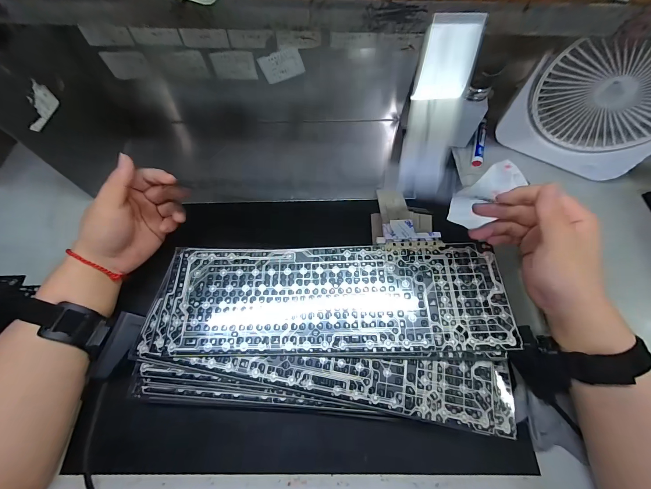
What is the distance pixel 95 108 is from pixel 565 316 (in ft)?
2.107

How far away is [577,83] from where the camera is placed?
362 mm

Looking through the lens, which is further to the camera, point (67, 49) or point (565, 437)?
point (67, 49)

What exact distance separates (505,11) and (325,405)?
1.250ft

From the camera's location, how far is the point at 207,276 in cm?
32.6

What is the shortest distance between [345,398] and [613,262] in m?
0.458

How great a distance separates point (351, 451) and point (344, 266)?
0.630 ft

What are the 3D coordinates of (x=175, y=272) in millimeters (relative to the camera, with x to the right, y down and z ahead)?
(-178, 33, 328)

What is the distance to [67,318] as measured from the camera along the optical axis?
27.4 cm

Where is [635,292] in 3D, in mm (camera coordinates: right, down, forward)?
(437, 67, 388)

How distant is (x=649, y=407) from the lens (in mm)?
245

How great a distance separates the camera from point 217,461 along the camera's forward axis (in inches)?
11.13

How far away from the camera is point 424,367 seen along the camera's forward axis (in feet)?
0.929

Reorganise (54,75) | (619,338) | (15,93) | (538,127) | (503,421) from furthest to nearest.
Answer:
1. (538,127)
2. (54,75)
3. (15,93)
4. (503,421)
5. (619,338)

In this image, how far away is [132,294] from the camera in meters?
0.403

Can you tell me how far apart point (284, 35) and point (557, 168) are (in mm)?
476

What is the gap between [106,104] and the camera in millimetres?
425

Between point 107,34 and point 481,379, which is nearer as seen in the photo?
point 481,379

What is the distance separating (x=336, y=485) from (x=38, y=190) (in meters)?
0.596

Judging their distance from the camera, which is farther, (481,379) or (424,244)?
(424,244)

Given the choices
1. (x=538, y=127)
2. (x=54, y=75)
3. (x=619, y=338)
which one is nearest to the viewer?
(x=619, y=338)

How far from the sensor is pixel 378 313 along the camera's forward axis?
0.301m

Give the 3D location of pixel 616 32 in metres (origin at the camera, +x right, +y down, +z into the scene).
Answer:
(0.248, -0.180, 0.235)
